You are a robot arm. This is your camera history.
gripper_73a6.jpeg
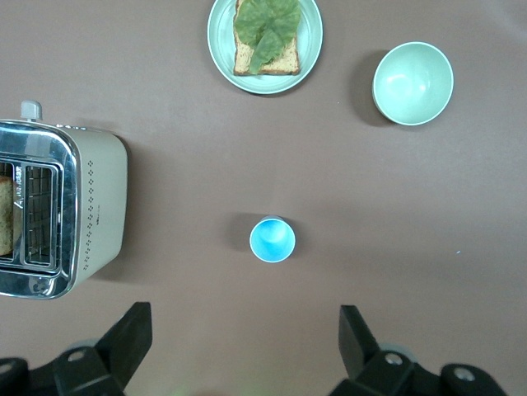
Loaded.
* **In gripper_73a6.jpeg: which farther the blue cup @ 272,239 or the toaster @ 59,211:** The blue cup
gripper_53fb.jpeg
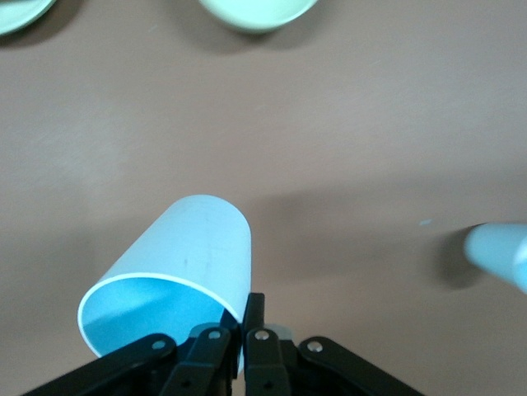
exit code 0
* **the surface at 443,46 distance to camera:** 37.3 cm
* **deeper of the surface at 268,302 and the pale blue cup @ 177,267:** The surface at 268,302
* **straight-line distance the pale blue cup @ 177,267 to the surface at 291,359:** 5.2 cm
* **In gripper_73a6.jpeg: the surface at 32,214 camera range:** 45.5 cm
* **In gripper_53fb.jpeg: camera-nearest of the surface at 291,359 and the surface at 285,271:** The surface at 291,359
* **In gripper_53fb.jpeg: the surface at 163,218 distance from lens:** 15.9 cm
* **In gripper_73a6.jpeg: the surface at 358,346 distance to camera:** 11.9 cm
